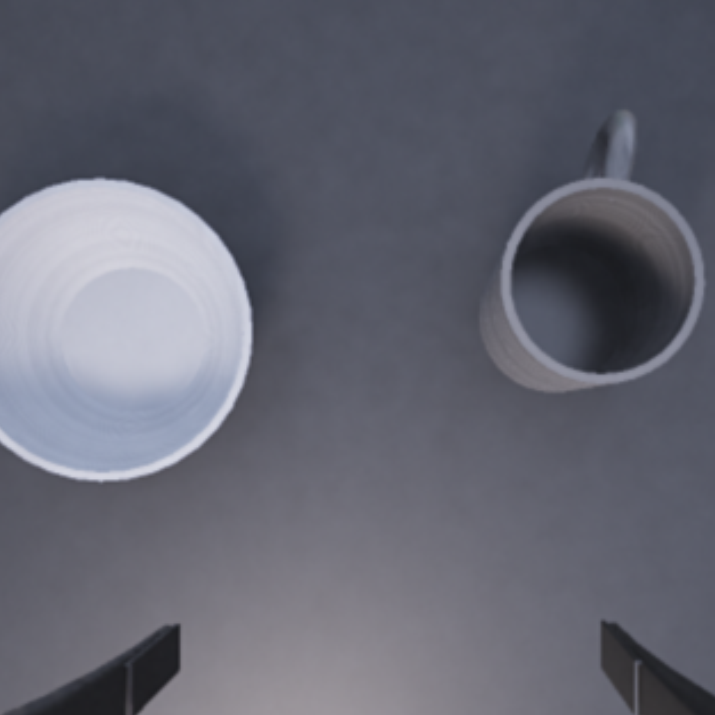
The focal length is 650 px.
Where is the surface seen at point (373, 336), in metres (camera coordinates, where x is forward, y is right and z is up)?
(0.293, 0.008, 0.008)

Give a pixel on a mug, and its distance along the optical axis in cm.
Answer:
[595,277], 28.2 cm

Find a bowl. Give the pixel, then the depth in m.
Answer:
(101, 330), 0.301 m

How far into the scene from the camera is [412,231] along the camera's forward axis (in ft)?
0.970

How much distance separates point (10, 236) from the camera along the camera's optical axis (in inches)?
11.12

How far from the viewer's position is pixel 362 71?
0.999ft

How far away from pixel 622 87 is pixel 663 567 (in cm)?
21.6

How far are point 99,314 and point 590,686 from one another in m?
0.275

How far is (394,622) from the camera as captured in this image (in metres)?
0.280

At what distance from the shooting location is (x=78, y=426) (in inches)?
11.37

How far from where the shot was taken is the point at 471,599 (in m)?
0.278

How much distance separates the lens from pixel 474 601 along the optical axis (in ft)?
0.911

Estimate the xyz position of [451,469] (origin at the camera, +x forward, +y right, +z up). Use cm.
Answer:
(28.4, 4.3, -5.1)

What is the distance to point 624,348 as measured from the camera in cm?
26.5
